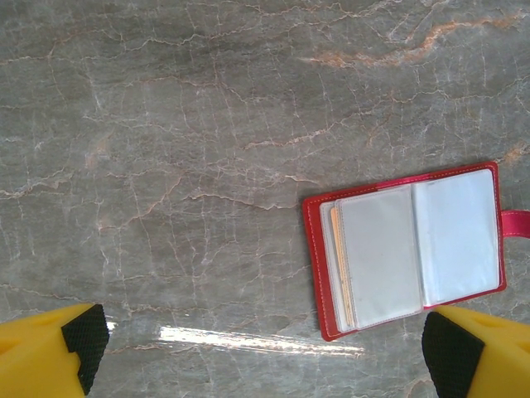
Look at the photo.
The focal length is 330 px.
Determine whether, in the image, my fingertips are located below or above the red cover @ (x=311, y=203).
In the image, the fingertips are below the red cover @ (x=311, y=203).
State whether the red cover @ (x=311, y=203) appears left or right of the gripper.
Going by the photo, right.
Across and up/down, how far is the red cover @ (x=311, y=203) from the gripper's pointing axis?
Go 3 centimeters to the right and 3 centimeters down.
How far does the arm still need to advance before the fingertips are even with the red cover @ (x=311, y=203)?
13 centimeters along the approach axis.
